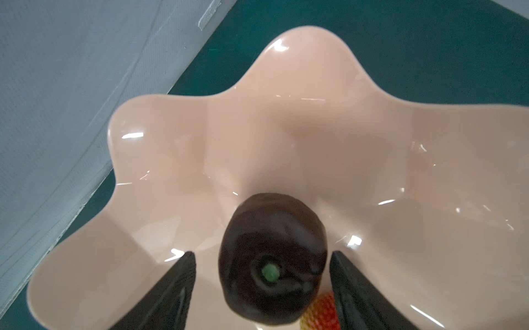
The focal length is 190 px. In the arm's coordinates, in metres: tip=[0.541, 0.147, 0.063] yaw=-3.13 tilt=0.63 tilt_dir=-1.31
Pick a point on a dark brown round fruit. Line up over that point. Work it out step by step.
Dark brown round fruit: at (272, 257)
Where the gripper would land: (260, 268)
Gap right in the picture ~ 0.007 m
Gap up in the picture ~ 0.008 m
Picture right, in the arm's axes = (cos(yaw), sin(yaw)) = (cos(-3.13), sin(-3.13)) = (-1.000, -0.012)
Picture up, in the arm's axes = (-sin(yaw), cos(yaw)) = (0.012, -1.000)
Move = gap right * picture right + gap up * picture up = 0.007 * (-1.000, -0.012) + 0.008 * (0.012, -1.000) = (-0.007, -0.008) m
Goal = tip + move = (0.541, 0.147) + (-0.007, -0.008) = (0.534, 0.139) m
Distance to move = sqrt((-0.007)**2 + (-0.008)**2) = 0.011 m
Lined up already (within 0.02 m)? 0.011 < 0.02, so yes
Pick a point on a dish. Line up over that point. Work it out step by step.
Dish: at (258, 137)
Where the gripper would land: (260, 268)
Gap right in the picture ~ -0.005 m
Gap up in the picture ~ 0.069 m
Picture right, in the arm's axes = (cos(yaw), sin(yaw)) = (cos(-3.13), sin(-3.13)) = (-1.000, -0.012)
Picture up, in the arm's axes = (-sin(yaw), cos(yaw)) = (0.012, -1.000)
Move = gap right * picture right + gap up * picture up = -0.005 * (-1.000, -0.012) + 0.069 * (0.012, -1.000) = (0.006, -0.069) m
Goal = tip + move = (0.541, 0.147) + (0.006, -0.069) = (0.547, 0.078) m
Distance to move = sqrt(0.006**2 + (-0.069)**2) = 0.069 m
Lined up already (within 0.02 m)? 0.069 >= 0.02, so no
